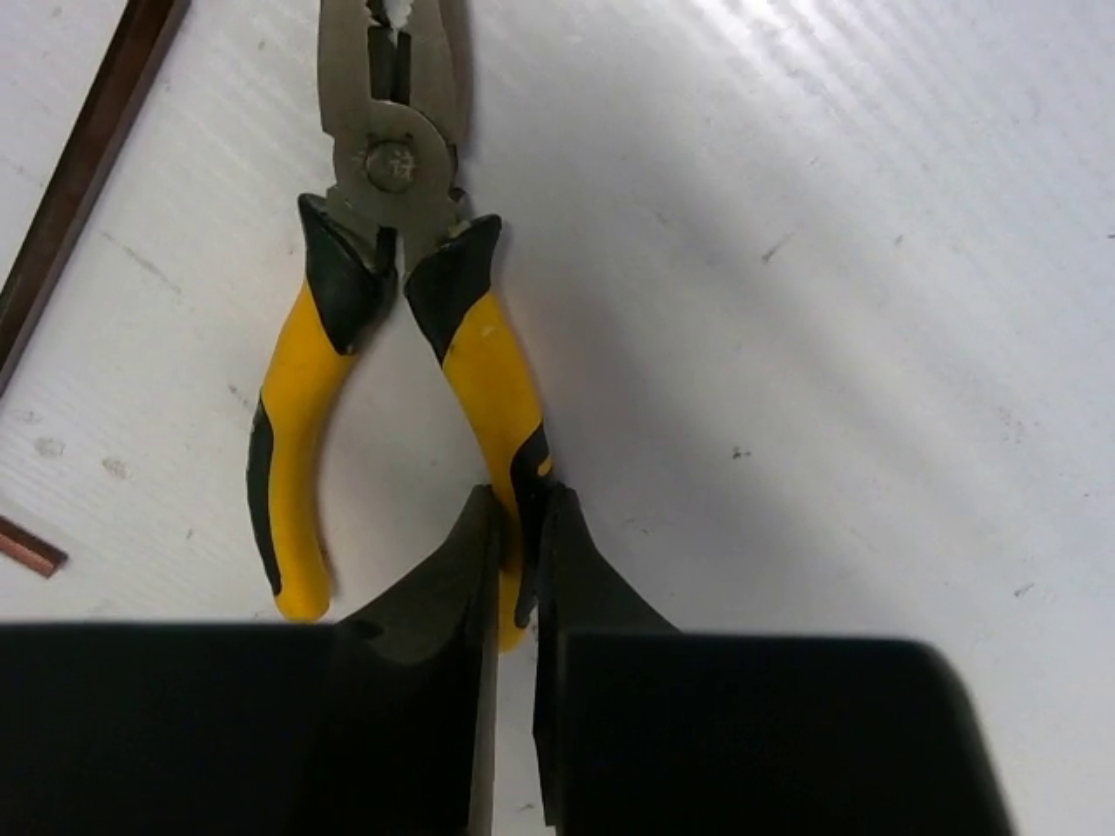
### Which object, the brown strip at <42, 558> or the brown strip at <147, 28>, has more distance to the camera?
the brown strip at <42, 558>

